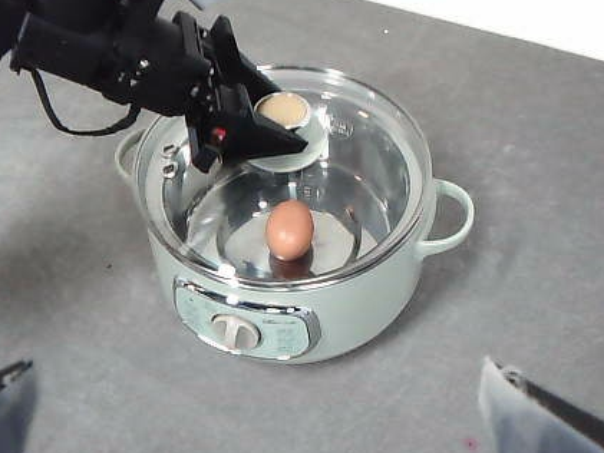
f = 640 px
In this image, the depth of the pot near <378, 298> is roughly 0.508m.
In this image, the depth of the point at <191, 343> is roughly 0.583m.
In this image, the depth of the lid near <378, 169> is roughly 0.588m.
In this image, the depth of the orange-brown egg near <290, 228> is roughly 0.554m.
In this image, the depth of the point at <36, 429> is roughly 0.536m.
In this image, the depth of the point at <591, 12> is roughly 0.781m.
